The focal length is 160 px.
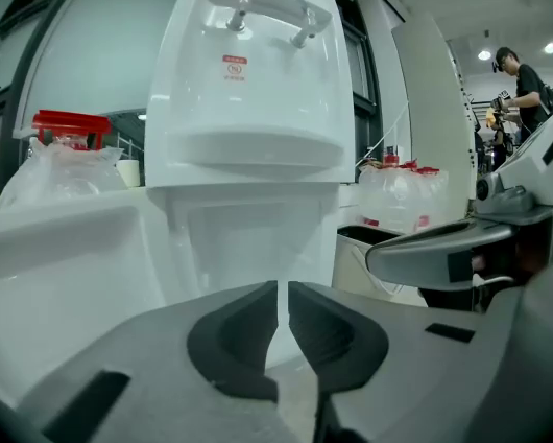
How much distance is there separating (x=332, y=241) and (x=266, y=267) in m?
0.223

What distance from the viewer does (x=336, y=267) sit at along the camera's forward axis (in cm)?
53.0

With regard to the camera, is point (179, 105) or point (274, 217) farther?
point (274, 217)

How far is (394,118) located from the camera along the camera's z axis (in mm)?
918

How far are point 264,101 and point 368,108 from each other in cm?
138.7

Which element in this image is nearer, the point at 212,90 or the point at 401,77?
the point at 212,90

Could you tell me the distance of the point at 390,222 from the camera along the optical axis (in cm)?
52.0

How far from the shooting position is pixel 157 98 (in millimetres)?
115

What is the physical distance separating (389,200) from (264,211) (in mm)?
481

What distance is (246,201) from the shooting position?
226mm

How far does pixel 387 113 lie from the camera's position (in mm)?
958

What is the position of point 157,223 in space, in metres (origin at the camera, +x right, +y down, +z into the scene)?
(-0.139, 0.004, 0.160)

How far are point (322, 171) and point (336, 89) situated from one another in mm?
157

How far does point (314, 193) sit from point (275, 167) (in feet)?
0.363

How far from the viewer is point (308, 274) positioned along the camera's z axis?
0.356 meters

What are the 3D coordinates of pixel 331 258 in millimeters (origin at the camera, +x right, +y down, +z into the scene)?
(115, 80, 321)

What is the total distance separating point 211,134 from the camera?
0.129 metres

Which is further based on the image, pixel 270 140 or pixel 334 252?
pixel 334 252

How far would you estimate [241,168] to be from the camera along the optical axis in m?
0.166

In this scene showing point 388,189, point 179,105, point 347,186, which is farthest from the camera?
point 347,186

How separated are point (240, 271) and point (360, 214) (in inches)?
20.66

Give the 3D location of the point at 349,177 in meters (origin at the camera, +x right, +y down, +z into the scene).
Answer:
(0.119, -0.071, 0.236)

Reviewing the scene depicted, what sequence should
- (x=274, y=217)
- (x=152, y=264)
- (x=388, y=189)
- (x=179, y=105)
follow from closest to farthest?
1. (x=179, y=105)
2. (x=152, y=264)
3. (x=274, y=217)
4. (x=388, y=189)
